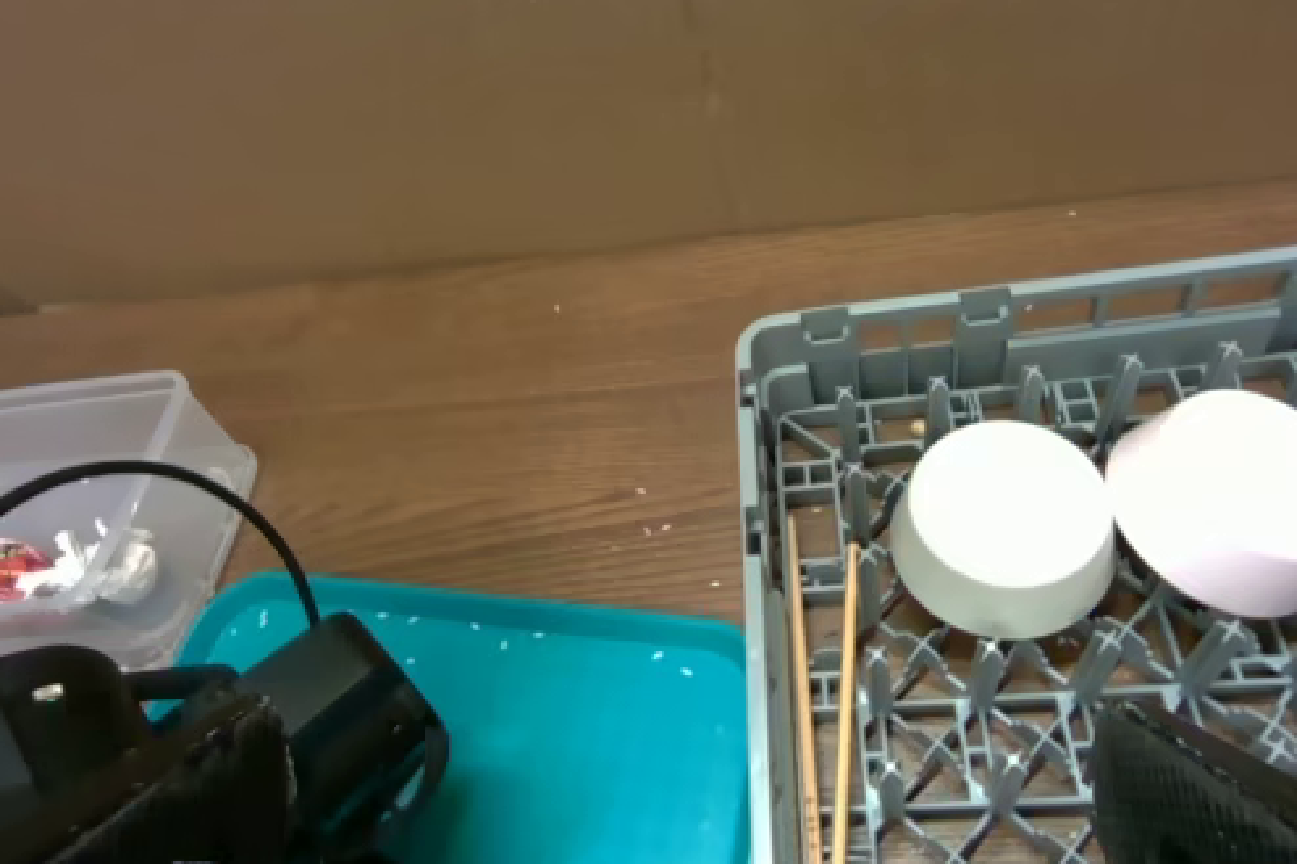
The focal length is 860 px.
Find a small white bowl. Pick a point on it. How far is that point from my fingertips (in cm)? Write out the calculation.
Where the fingertips would meet: at (689, 745), depth ≈ 9.5 cm
Small white bowl: at (1004, 558), depth ≈ 41.6 cm
Forward = object depth - fingertip depth = 41.6 - 9.5 = 32.1 cm
Right of the fingertips ≈ 15.4 cm
Down from the fingertips ≈ 2.7 cm
Straight-line distance = √(forward² + right² + down²) = √(32.1² + 15.4² + 2.7²) = 35.7 cm
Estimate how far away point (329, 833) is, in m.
0.34
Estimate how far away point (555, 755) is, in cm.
49.7
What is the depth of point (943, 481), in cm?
44.5
